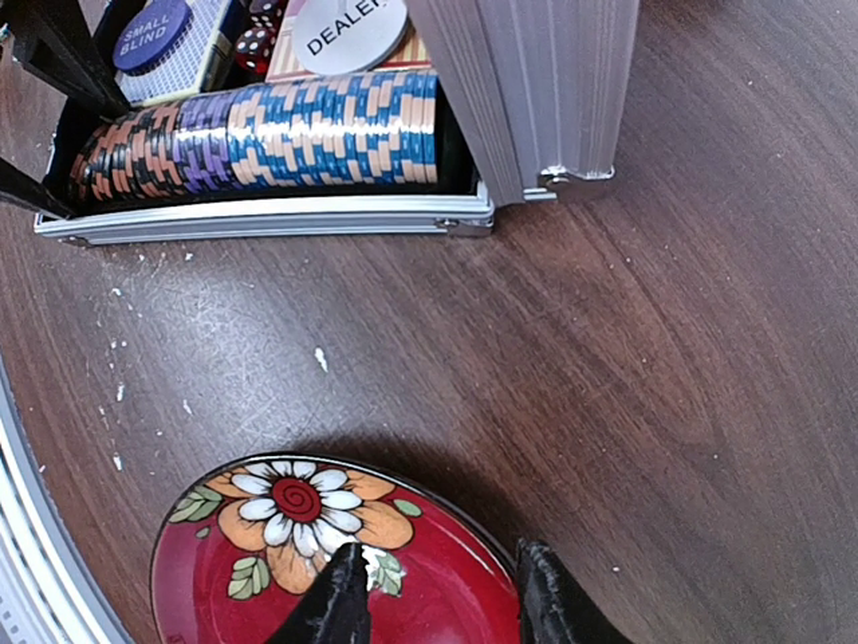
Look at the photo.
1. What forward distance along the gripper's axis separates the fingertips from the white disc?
106 millimeters
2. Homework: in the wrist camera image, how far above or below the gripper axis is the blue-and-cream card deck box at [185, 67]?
up: 125 millimeters
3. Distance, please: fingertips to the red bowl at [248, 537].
96 millimeters
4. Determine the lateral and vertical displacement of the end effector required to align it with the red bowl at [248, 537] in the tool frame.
left: 73 millimeters, down: 48 millimeters
